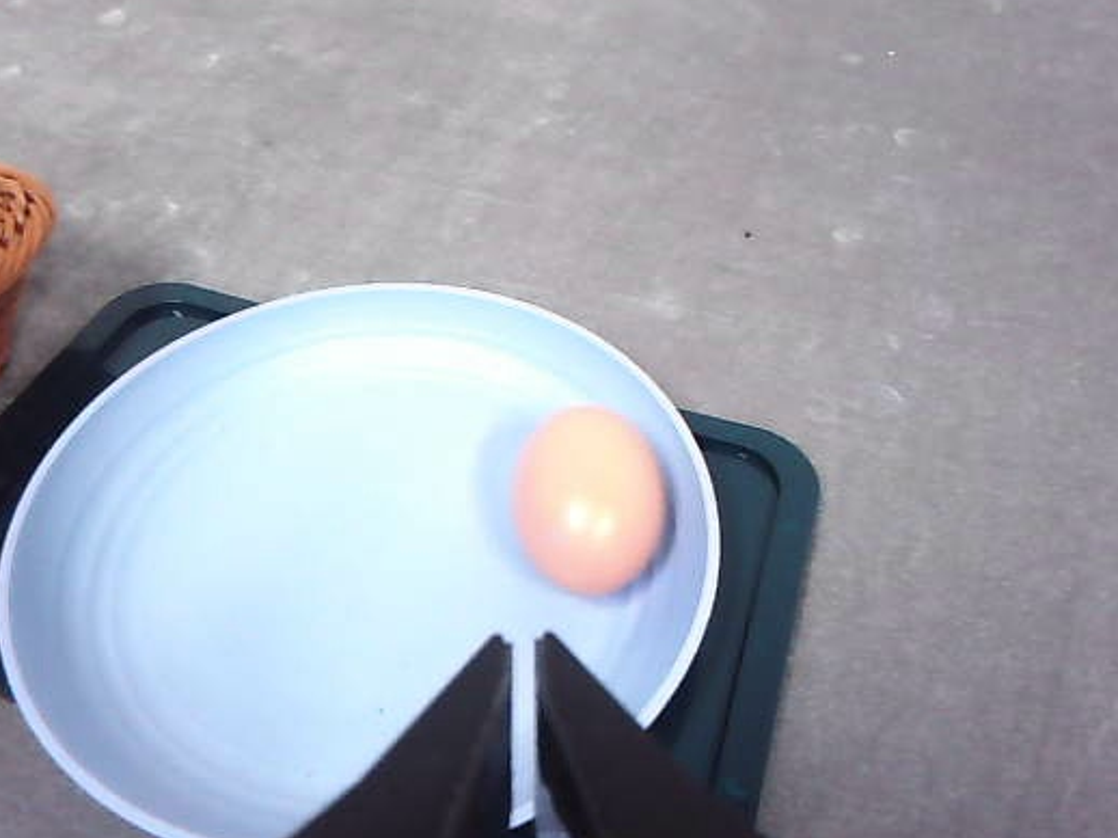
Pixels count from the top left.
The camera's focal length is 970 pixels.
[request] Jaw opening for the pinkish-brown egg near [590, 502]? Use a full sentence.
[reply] A gripper closing on the pinkish-brown egg near [590, 502] needs an opening of about 42 mm.
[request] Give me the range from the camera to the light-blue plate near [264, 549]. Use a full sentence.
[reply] From where the picture was taken, the light-blue plate near [264, 549] is about 296 mm away.
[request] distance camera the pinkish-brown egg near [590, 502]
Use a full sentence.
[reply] By my estimate, the pinkish-brown egg near [590, 502] is 263 mm from the camera.
